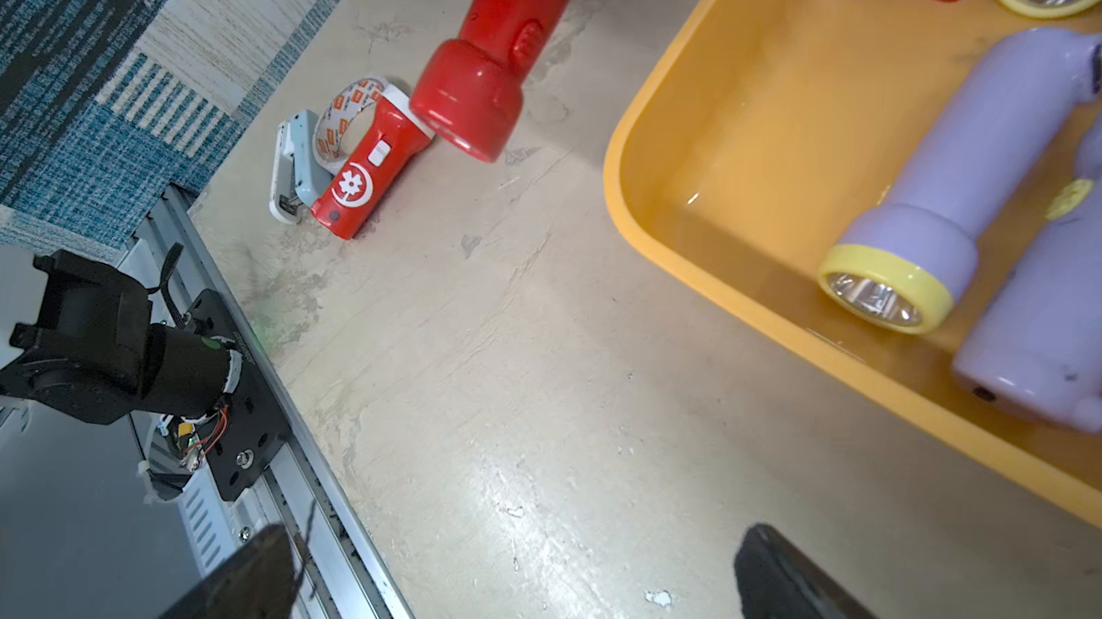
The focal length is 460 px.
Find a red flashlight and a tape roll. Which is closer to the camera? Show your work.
Red flashlight: pixel (468, 99), depth ≈ 19.0 cm
Tape roll: pixel (363, 91), depth ≈ 41.6 cm
Comparison: 19.0 < 41.6
Closer: red flashlight
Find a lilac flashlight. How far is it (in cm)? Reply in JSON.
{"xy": [900, 264], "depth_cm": 18.1}
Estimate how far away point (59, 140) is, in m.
0.506
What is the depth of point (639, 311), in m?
0.264
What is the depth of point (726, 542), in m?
0.211
